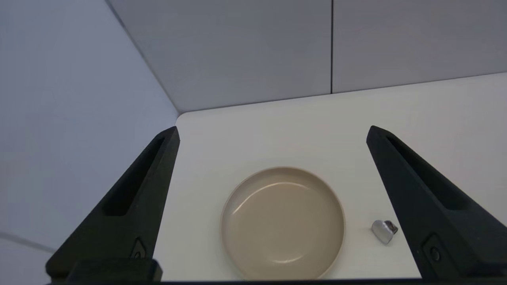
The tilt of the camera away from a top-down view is 41°.
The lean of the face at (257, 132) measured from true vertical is 90°.
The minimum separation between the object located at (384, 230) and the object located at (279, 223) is 43 mm.
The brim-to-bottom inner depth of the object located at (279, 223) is 22 mm.
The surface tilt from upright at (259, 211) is 88°.
